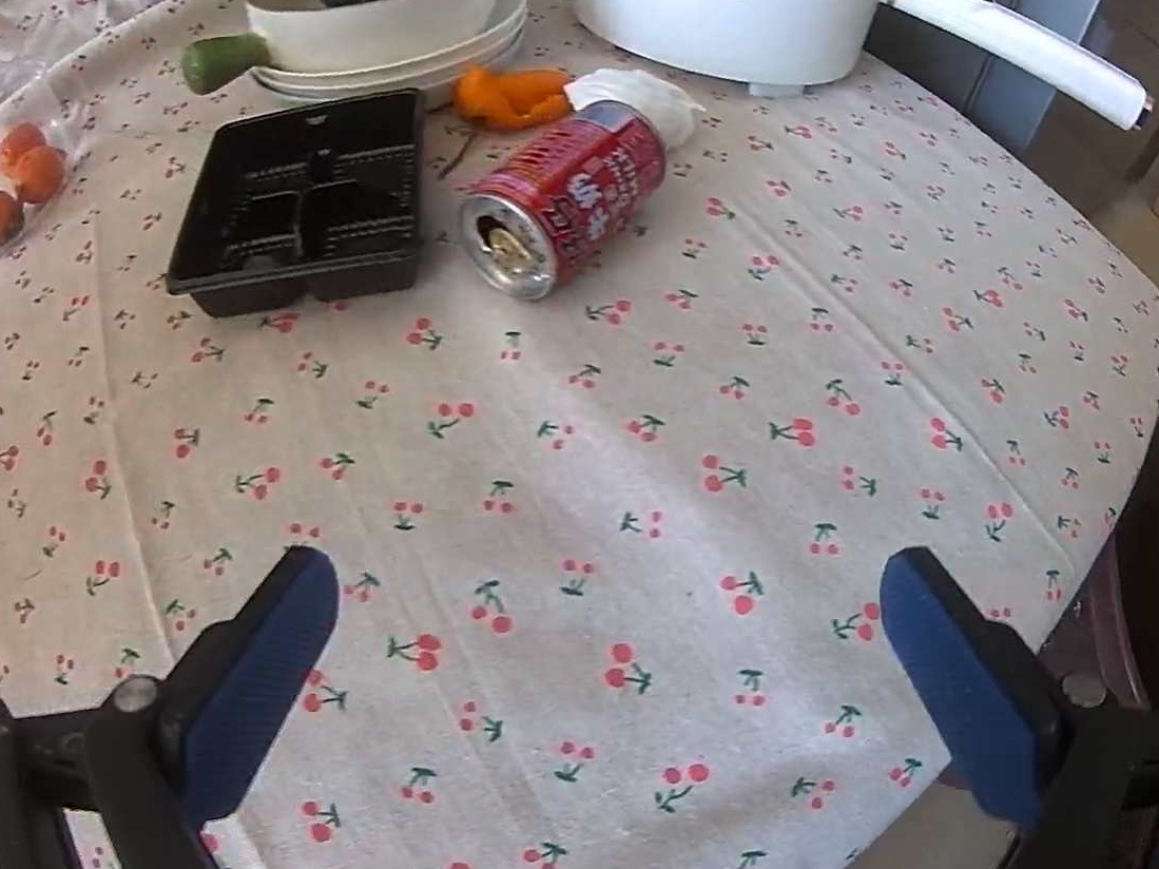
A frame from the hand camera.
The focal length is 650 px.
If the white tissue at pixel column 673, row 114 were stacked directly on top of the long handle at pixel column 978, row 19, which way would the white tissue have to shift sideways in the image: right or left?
right
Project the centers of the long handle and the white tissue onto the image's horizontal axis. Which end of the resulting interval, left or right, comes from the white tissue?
left
